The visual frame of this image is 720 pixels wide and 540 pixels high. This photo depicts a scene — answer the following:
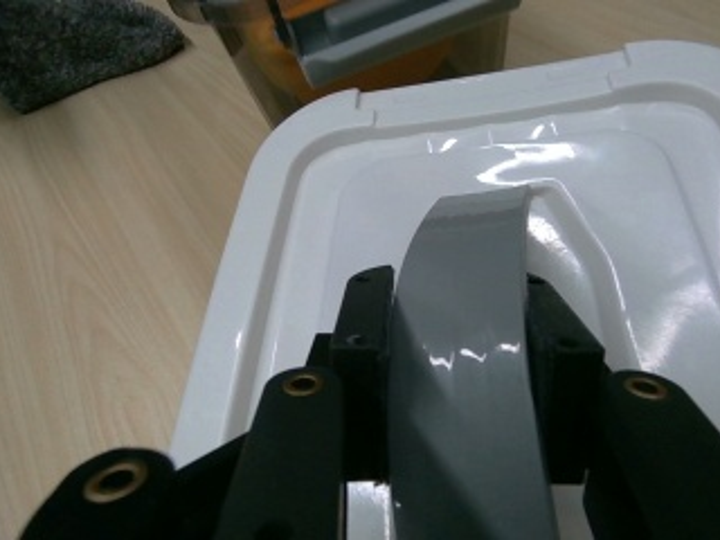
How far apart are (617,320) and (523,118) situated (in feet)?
0.220

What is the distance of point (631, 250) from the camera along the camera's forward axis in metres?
0.105

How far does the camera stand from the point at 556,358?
61mm

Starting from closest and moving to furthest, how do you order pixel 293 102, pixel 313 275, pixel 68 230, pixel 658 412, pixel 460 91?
pixel 658 412
pixel 313 275
pixel 460 91
pixel 293 102
pixel 68 230

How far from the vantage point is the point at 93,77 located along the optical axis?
0.415 meters

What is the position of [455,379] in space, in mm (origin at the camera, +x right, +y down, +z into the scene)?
(13, 15, 66)

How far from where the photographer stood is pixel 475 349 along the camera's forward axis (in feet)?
0.219

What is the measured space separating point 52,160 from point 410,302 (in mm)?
387

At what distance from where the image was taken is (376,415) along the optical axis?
6.7cm

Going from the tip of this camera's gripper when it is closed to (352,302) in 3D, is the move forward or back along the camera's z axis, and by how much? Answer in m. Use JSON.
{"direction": "back", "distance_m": 0.034}

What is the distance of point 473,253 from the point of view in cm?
7.8

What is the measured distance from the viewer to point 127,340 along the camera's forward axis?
26.6cm

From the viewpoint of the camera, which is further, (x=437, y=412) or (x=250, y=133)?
(x=250, y=133)

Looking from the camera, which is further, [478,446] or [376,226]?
[376,226]

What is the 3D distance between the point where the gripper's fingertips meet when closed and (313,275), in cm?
3.5

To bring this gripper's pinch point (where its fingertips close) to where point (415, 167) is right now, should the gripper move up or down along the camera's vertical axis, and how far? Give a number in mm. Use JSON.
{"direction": "up", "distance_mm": 36}

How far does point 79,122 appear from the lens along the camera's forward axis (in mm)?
394

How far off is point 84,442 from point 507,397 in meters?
0.238

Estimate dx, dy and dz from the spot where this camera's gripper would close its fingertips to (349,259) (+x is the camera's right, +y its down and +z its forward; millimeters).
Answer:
(-20, -9, 16)

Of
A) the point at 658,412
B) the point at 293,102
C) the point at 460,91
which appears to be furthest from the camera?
the point at 293,102

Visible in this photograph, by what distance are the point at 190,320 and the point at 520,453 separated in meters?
0.232

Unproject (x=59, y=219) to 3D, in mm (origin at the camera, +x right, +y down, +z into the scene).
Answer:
(-196, -33, 334)

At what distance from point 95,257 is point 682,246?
1.011ft

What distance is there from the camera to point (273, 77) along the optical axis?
8.41 inches

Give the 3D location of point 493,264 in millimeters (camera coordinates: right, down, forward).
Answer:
(21, -1, 75)

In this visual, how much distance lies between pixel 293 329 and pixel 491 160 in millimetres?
70
